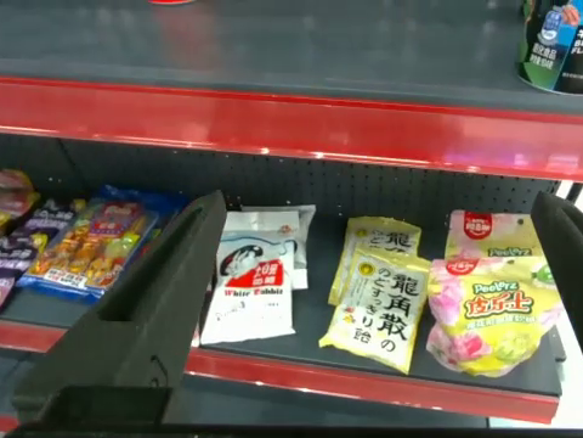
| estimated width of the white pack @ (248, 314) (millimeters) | 115 |
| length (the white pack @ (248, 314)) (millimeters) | 210 |
